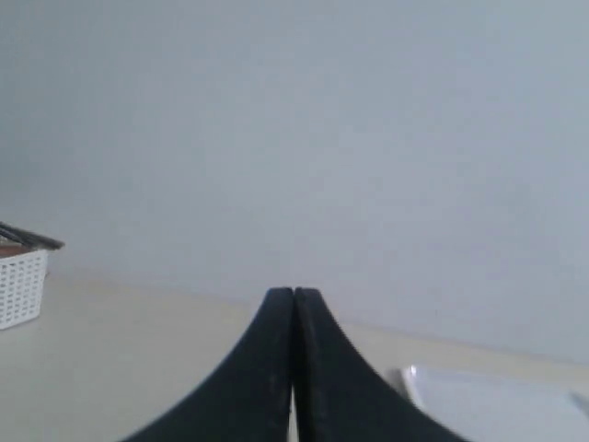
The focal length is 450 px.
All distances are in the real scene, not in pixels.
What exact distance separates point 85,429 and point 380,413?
44.8 centimetres

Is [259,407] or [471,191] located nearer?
[259,407]

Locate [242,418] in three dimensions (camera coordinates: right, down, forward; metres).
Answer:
(-0.007, 0.030, 0.063)

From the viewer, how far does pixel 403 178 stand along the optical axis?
2.182 ft

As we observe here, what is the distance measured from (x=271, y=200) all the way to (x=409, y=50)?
0.940 ft

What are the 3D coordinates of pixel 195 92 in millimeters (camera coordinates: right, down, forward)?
(-140, -155, 652)

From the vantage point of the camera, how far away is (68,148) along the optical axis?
680 millimetres

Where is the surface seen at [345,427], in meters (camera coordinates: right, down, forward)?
(0.007, 0.030, 0.061)

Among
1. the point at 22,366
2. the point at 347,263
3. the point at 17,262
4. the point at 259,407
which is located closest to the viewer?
the point at 259,407

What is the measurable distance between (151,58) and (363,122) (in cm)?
31.3

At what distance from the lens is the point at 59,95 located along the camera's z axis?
0.662m

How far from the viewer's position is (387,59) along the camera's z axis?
0.629 m

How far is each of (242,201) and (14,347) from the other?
1.101ft

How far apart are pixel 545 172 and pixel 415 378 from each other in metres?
0.342

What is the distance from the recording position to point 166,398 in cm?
47.9

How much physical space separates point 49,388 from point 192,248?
0.923 feet

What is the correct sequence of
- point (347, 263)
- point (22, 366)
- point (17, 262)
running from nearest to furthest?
1. point (22, 366)
2. point (17, 262)
3. point (347, 263)

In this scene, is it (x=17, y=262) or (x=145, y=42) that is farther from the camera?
(x=145, y=42)

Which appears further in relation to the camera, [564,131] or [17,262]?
[564,131]

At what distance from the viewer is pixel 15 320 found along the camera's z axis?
0.558 metres

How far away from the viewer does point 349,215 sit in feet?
2.235

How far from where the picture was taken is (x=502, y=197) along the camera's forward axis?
2.180ft

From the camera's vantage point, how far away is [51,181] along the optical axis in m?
0.693
